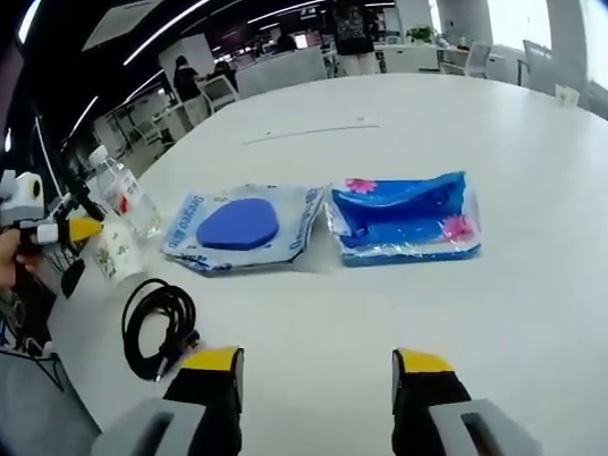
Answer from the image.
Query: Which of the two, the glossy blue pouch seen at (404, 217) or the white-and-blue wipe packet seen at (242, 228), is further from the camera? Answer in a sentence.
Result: Measured from the camera, the farther of the glossy blue pouch seen at (404, 217) and the white-and-blue wipe packet seen at (242, 228) is the white-and-blue wipe packet.
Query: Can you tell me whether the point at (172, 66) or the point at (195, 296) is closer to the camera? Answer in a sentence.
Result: Out of the point at (172, 66) and the point at (195, 296), closest to the camera is the point at (195, 296).
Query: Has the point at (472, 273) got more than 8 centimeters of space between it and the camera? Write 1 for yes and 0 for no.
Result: 1
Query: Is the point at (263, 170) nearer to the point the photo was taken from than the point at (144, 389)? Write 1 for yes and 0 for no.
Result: 0
